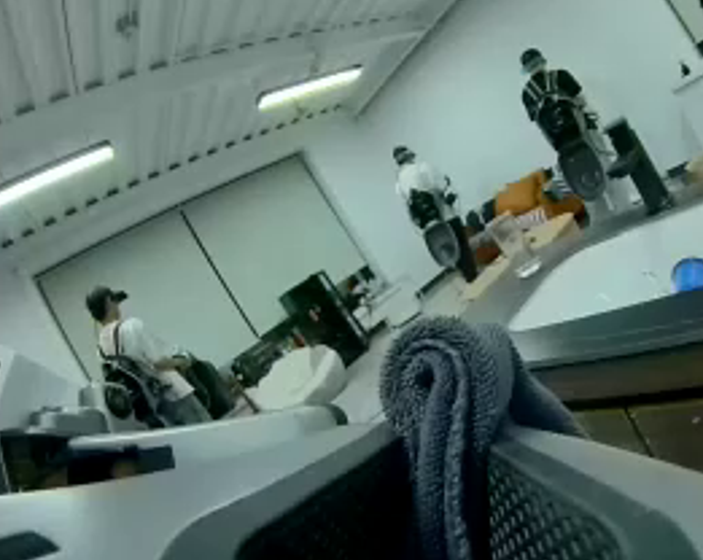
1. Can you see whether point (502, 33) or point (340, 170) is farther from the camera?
point (340, 170)
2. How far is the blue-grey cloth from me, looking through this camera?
roughly 0.09 m
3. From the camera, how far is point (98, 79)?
roughly 2.46 m
